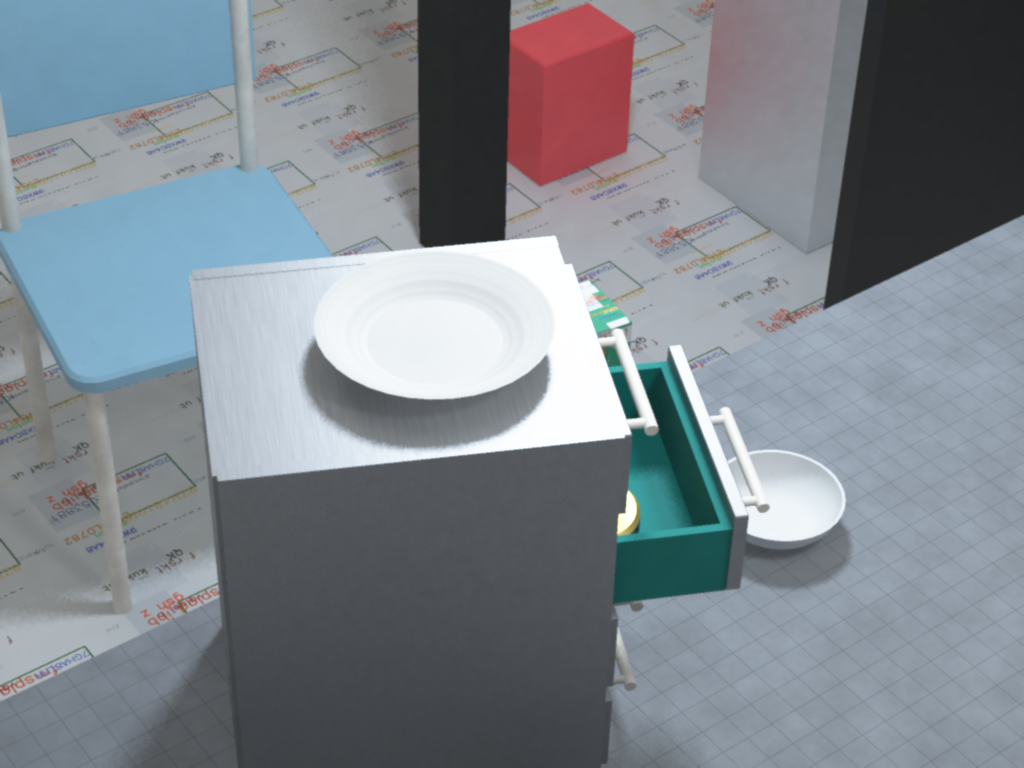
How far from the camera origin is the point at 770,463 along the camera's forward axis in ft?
7.110

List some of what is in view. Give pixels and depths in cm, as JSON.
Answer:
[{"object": "bowl", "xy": [791, 499], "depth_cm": 215.9}]

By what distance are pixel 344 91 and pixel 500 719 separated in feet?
8.984

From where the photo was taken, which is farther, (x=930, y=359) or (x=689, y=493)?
(x=930, y=359)

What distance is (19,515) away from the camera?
3352 mm

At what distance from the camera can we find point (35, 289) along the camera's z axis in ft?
10.005

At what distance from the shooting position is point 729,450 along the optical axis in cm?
222.2

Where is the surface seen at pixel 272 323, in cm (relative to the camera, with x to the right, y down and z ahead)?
(-19.2, -4.9, 169.9)

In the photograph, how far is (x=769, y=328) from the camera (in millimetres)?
3765

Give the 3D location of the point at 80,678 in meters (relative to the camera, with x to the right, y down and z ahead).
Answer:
(-0.399, 0.272, 1.956)

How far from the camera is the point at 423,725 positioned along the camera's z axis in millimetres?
1764

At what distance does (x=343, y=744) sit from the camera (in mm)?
1760

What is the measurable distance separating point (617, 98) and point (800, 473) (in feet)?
6.676

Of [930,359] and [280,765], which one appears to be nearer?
[280,765]

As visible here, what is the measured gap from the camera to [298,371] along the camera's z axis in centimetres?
165.3

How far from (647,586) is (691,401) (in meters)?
0.175

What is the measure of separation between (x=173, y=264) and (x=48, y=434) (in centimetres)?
47.6

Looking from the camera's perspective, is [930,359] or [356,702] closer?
[356,702]
